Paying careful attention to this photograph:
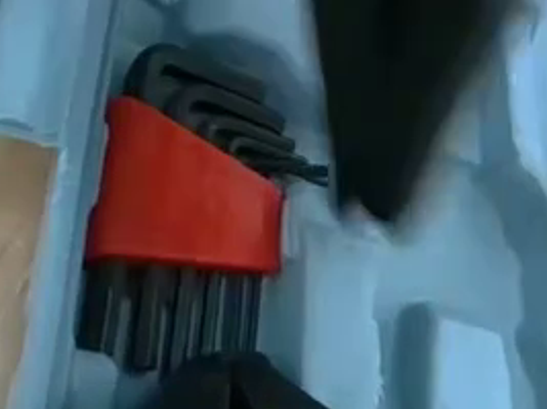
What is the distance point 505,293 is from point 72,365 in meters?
0.093

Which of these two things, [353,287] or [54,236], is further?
[353,287]

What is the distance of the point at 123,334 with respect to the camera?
9.7 centimetres

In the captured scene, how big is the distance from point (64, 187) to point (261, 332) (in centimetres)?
4.0

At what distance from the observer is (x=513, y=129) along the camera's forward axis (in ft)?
0.510

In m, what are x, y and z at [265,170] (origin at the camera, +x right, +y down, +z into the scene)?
(-0.002, -0.006, 0.123)

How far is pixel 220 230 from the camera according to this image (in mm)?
110

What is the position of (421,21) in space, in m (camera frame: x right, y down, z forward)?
(0.019, -0.024, 0.095)

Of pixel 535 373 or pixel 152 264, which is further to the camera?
pixel 535 373

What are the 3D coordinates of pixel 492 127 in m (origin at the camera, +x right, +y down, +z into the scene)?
(0.047, -0.016, 0.157)

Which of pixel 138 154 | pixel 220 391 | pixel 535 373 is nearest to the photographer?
pixel 220 391

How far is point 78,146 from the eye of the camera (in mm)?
101

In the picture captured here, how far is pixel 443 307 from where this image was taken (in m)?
0.134

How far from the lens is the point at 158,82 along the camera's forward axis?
0.115 meters

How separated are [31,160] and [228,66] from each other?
4.3 cm

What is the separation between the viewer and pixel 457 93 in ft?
0.333

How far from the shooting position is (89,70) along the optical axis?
0.348 ft

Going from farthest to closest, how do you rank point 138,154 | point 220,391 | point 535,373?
1. point 535,373
2. point 138,154
3. point 220,391

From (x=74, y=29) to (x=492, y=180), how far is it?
95 mm

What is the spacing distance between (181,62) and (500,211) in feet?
0.256

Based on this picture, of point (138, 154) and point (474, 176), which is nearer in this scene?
point (138, 154)

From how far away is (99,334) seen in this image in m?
0.093

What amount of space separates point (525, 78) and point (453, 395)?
0.076 m
